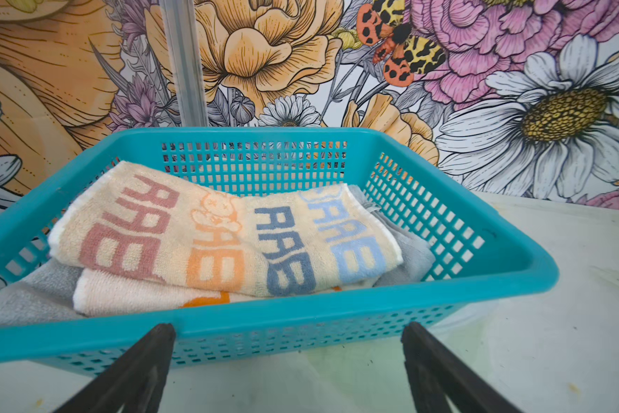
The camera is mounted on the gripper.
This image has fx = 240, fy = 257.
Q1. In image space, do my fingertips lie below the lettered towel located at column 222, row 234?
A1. yes

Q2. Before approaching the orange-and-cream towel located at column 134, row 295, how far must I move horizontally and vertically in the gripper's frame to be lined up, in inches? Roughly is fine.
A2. 4 inches to the left, then 1 inch down

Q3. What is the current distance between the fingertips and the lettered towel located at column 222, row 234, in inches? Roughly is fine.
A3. 6 inches

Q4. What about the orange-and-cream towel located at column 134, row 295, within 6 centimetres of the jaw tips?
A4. no

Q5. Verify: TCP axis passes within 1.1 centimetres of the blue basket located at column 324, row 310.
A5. no

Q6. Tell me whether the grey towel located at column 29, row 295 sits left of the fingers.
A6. yes

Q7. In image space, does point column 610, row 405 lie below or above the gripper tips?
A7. below

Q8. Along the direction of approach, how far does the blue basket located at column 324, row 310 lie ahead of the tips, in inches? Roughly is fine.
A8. 1 inch

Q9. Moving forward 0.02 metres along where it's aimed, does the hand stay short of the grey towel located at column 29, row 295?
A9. yes

